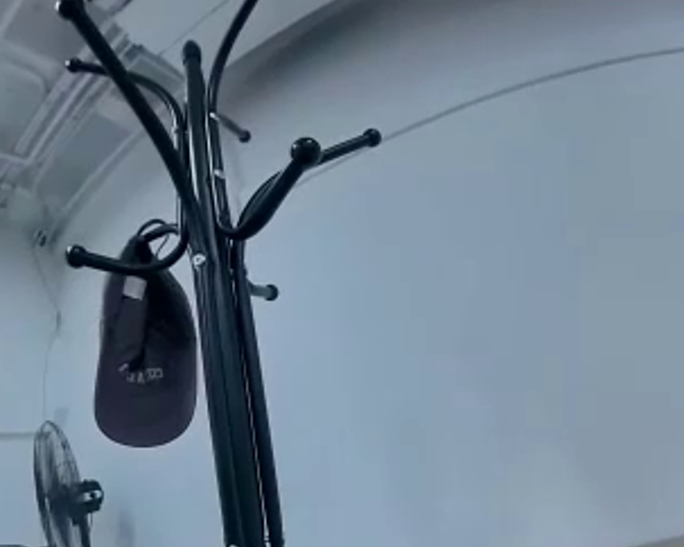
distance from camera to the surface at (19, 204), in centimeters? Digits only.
187

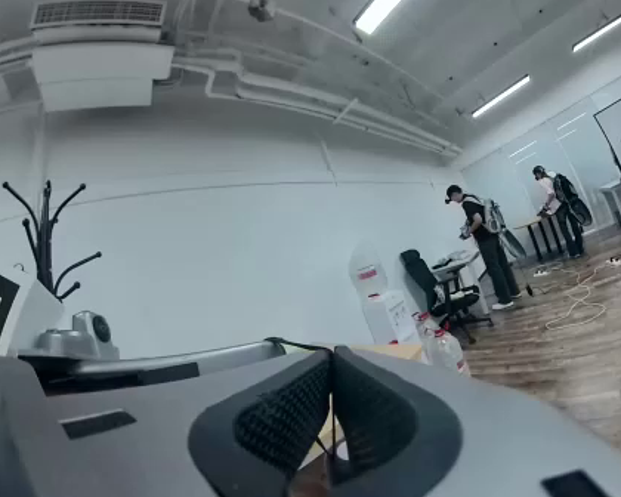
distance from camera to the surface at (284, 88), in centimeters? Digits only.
192

